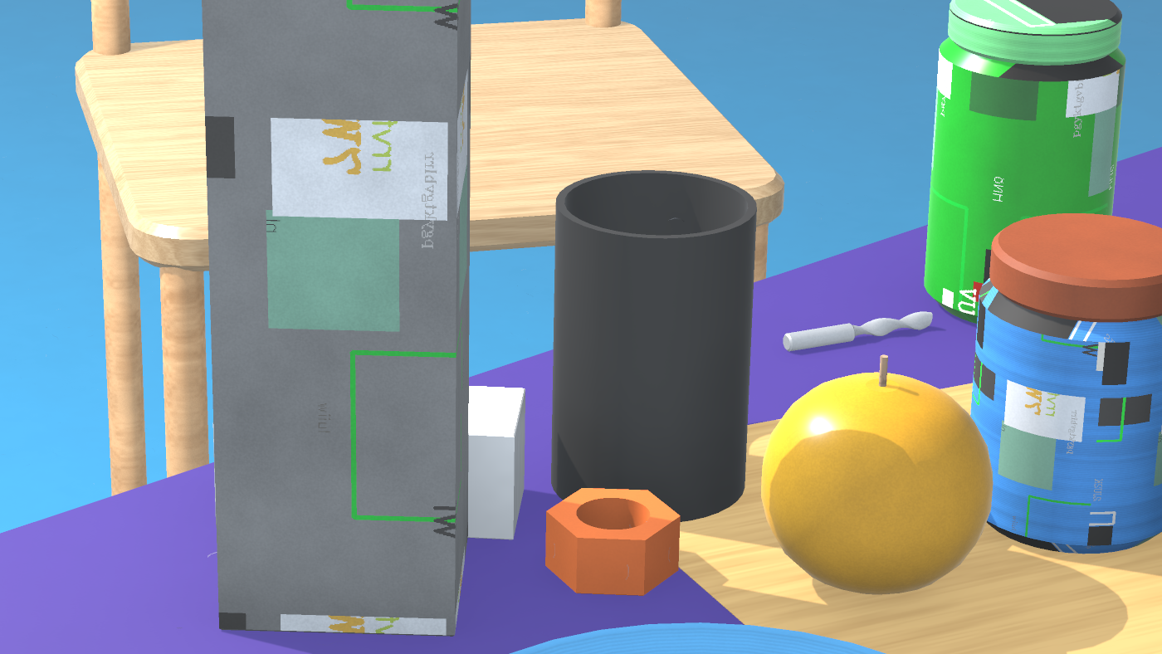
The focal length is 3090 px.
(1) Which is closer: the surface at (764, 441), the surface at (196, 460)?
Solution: The surface at (764, 441)
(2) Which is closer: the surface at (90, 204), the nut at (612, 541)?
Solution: The nut at (612, 541)
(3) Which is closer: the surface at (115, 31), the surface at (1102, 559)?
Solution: The surface at (1102, 559)
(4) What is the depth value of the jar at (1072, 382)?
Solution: 1017 mm
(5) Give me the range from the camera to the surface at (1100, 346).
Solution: 1011 mm
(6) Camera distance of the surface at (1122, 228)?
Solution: 1053 mm
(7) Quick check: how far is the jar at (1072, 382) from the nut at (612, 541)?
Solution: 161 mm
